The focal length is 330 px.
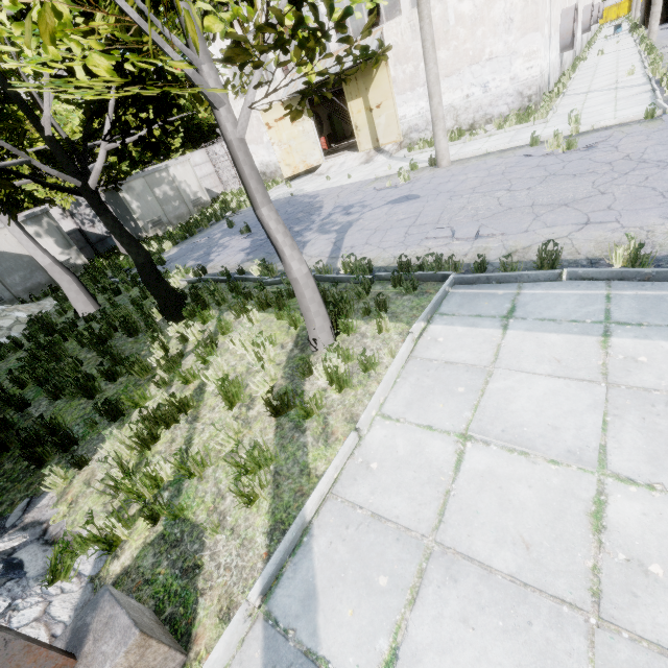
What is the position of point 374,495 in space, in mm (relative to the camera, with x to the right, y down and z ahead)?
(362, 1454, 3012)

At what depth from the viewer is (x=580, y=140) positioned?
952 centimetres

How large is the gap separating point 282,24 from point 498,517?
4.32m

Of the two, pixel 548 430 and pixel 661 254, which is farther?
pixel 661 254

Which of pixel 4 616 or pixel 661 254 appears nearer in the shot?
pixel 4 616

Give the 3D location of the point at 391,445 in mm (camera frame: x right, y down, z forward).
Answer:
(586, 1125, 3379)

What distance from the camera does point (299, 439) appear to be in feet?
12.5

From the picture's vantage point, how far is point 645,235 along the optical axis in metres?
4.91

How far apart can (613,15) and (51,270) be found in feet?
339

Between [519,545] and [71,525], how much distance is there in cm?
465

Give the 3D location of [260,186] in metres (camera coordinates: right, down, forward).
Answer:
(-0.90, -1.81, 4.09)

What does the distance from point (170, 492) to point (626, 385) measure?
189 inches

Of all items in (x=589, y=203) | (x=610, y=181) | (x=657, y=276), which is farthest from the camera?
(x=610, y=181)

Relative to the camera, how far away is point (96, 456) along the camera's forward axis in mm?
4758

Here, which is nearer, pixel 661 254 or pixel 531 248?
pixel 661 254

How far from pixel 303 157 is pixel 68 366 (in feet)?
61.9

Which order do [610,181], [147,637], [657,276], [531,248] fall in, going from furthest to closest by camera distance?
[610,181]
[531,248]
[657,276]
[147,637]

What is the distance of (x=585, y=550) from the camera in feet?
7.36

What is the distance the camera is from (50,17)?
2145 millimetres

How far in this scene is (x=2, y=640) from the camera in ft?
5.93

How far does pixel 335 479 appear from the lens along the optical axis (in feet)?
10.7

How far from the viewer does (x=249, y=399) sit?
471cm

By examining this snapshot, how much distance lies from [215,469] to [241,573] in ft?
4.20
